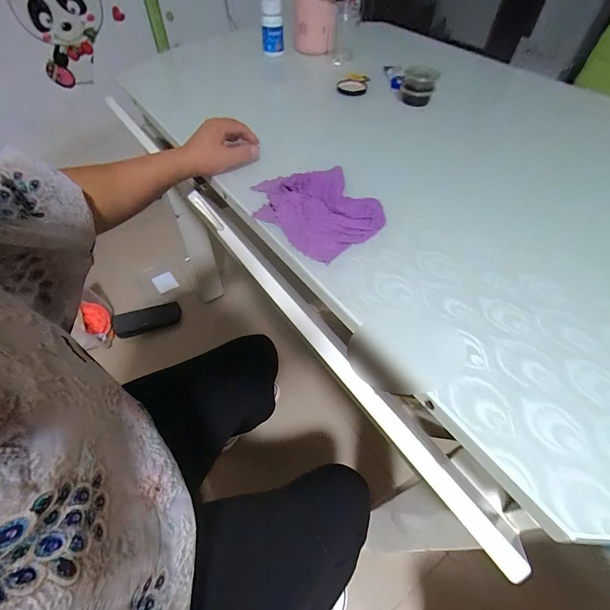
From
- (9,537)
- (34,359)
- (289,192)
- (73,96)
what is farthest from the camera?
(73,96)

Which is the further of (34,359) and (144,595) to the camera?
(144,595)

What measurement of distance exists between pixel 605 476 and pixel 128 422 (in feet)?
1.281

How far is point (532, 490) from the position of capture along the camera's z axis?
0.251 meters

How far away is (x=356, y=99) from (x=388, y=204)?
20.50 inches

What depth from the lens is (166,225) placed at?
1313 millimetres

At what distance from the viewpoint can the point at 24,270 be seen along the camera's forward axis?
341 millimetres

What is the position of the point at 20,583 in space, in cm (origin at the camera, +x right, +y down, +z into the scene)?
(-13.7, 13.4, 16.0)

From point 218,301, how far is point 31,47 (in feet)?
3.407

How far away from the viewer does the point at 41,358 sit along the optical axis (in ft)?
0.748

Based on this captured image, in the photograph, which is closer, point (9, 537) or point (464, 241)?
point (9, 537)

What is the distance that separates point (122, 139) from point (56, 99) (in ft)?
0.751

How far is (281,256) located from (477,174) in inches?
29.99

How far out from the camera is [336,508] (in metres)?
0.508

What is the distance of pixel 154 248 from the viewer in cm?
134.9

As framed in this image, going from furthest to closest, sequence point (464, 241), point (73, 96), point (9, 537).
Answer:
point (73, 96) > point (464, 241) > point (9, 537)

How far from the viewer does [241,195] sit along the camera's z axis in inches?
19.10

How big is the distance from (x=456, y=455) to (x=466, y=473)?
0.019 meters

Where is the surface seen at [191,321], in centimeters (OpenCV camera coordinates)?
(-46.8, 6.9, 137.4)

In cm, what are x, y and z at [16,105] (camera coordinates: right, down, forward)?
(-102.6, -71.0, 117.9)

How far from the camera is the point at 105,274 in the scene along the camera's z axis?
4.358 ft

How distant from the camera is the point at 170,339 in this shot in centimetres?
136.6

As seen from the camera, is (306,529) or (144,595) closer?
(144,595)
